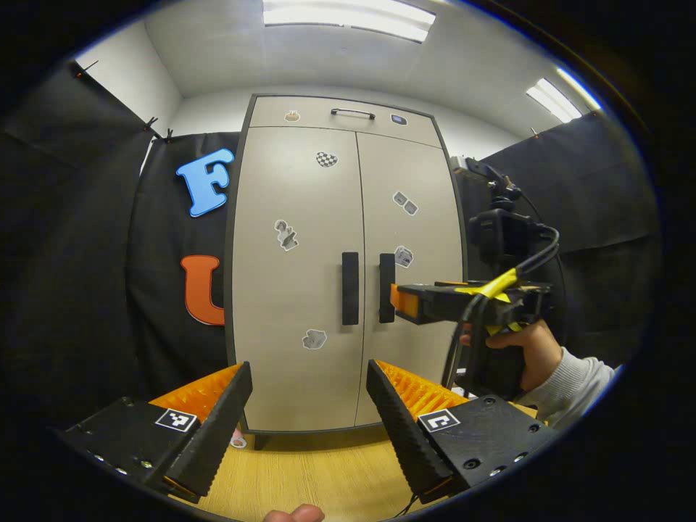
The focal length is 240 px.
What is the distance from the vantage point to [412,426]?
0.07 meters

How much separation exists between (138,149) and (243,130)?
71.7cm

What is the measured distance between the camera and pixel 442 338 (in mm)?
477

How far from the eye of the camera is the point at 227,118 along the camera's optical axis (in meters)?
0.90

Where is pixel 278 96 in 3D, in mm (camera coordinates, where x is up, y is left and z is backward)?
(496, 160, -442)

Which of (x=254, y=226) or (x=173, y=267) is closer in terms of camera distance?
(x=254, y=226)

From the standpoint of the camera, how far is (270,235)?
0.40m

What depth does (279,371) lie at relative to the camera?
384mm

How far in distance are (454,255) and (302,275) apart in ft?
1.11

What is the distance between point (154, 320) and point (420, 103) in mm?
2537

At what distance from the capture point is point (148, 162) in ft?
2.19

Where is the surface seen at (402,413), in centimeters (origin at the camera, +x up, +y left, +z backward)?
(-7.7, -2.8, -8.1)

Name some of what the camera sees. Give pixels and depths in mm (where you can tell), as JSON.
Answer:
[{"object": "slim handle", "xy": [352, 113], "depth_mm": 482}, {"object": "light sleeve", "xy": [568, 384]}, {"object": "wooden floor", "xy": [318, 471]}]

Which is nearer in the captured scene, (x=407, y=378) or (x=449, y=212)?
(x=407, y=378)

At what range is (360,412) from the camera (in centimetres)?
41.6

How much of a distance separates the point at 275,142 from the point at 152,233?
2.216ft

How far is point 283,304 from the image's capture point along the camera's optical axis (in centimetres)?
39.9

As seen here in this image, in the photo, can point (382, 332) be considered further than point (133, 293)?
No
